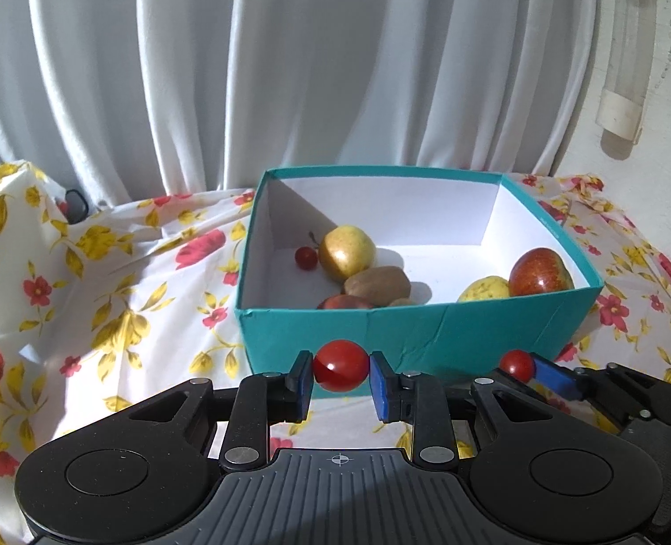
What is the direct line distance between the yellow fruit at pixel [484, 290] and the teal box at pixel [418, 330]? In mm, please. Digits only. Answer: 116
Would the red cherry tomato at pixel [340, 367] be more than 60 mm from the camera in this shot? Answer: Yes
Give the range difference of the flowered tablecloth at pixel [130, 297] relative to the yellow fruit at pixel [484, 290]. In mm, please. Digits only. Answer: 53
Tell which is farther away: the yellow apple at pixel [347, 252] or the teal box at pixel [418, 330]. Answer: yellow apple
Report the depth value at the spot at pixel [447, 323]. In mm, please. Digits only. Answer: 201
